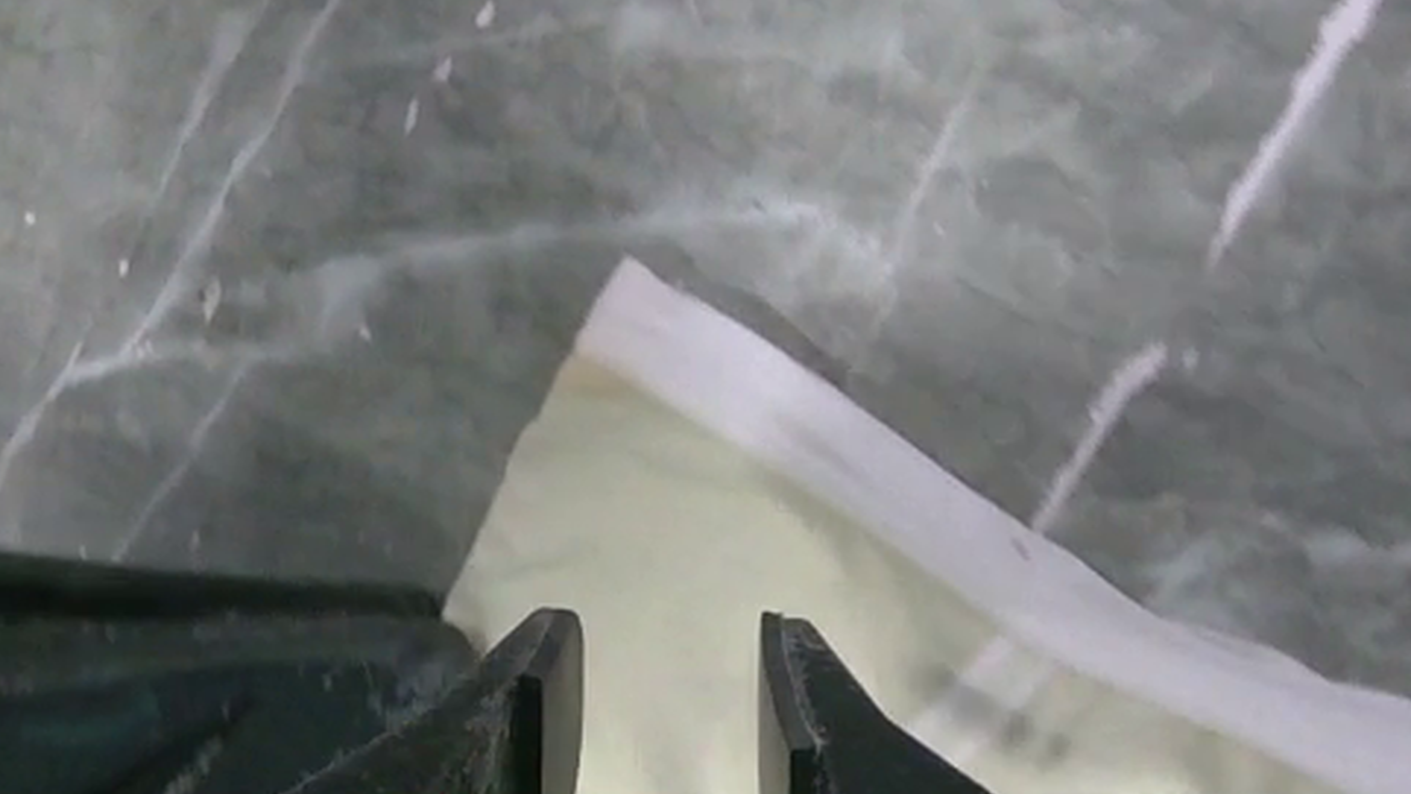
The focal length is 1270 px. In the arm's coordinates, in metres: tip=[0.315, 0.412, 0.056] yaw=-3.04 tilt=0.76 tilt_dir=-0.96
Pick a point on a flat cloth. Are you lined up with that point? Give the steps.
Flat cloth: pixel (686, 514)
Going straight down, the gripper lands at: (796, 553)
Offset right in the image: about -0.017 m
Offset up in the image: about 0.005 m
Image right, in the arm's axes = (cos(yaw), sin(yaw)) = (cos(-3.04), sin(-3.04)) = (-0.995, -0.101)
Image up, in the arm's axes = (-sin(yaw), cos(yaw)) = (0.101, -0.995)
Move = offset right * image right + offset up * image up = -0.017 * (-0.995, -0.101) + 0.005 * (0.101, -0.995) = (0.017, -0.003) m
Goal = tip + move = (0.315, 0.412) + (0.017, -0.003) = (0.332, 0.409) m
Distance to move = sqrt(0.017^2 + (-0.003)^2) = 0.017 m
Lined up (within 0.02 m)? 0.017 < 0.02, so yes
